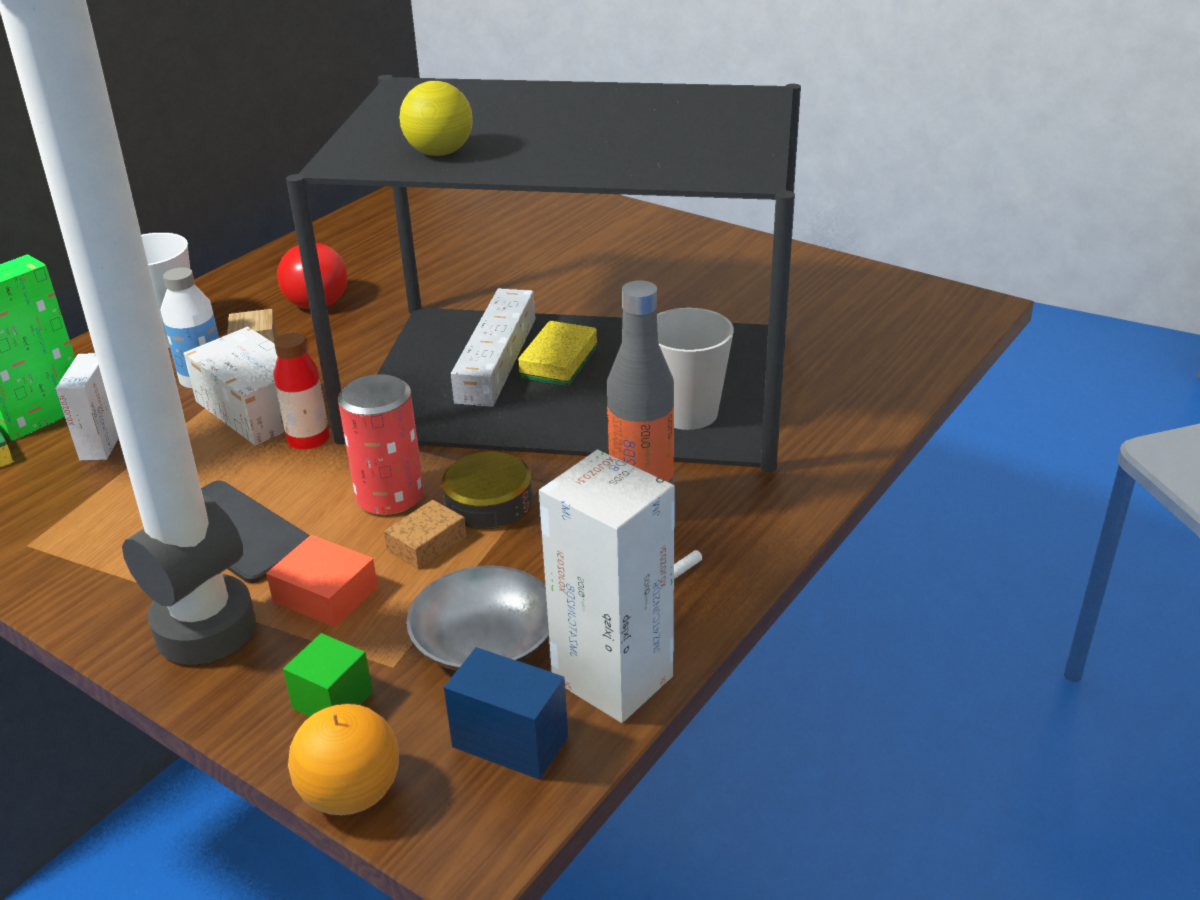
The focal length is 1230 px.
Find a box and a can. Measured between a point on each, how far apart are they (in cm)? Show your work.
Box: at (609, 581), depth ≈ 87.5 cm
Can: at (381, 444), depth ≈ 112.3 cm
Offset across the image ≈ 22.8 cm
Depth offset = 112.3 - 87.5 = 24.8 cm
Distance = √(offset across the image² + depth offset²) = √(22.8² + 24.8²) = 33.7 cm
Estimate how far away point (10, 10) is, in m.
0.719
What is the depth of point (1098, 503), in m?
2.424
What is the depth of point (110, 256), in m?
0.814
